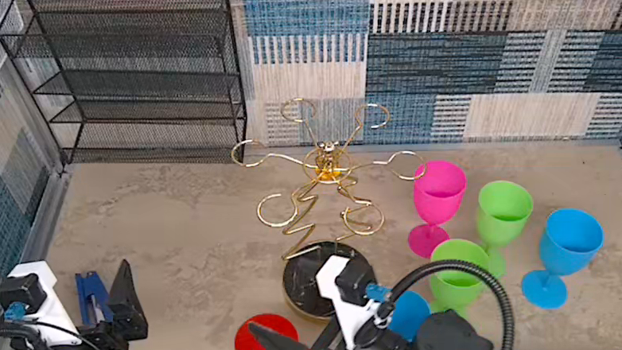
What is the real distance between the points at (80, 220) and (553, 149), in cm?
94.6
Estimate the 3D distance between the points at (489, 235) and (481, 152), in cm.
32.1
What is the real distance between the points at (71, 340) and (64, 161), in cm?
71.9
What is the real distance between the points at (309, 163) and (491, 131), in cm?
58.2
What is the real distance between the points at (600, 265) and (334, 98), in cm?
57.4
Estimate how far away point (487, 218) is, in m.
0.910
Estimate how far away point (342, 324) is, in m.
0.576
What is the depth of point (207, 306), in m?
1.009
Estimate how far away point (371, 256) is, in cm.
105.1
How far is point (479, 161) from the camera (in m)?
1.207
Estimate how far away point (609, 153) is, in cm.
122.6
